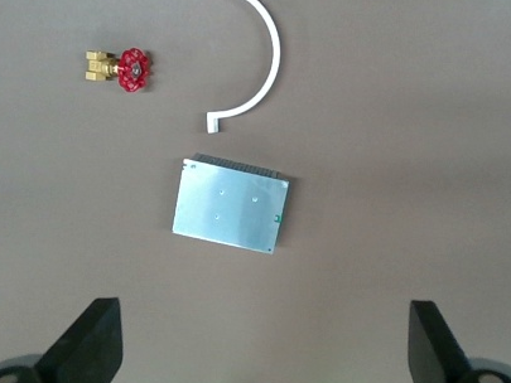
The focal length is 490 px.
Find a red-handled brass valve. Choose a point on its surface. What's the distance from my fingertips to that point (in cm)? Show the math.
Where the fingertips would meet: pixel (264, 327), depth ≈ 16.4 cm
Red-handled brass valve: pixel (133, 67), depth ≈ 57.6 cm
Forward = object depth − fingertip depth = 57.6 − 16.4 = 41.2 cm
Right of the fingertips ≈ -18.1 cm
Down from the fingertips ≈ -15.1 cm
Total distance = √(forward² + right² + down²) = √(41.2² + (-18.1)² + (-15.1)²) = 47.5 cm
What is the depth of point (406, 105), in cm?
61.1
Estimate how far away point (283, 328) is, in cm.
68.0
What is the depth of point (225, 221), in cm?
60.9
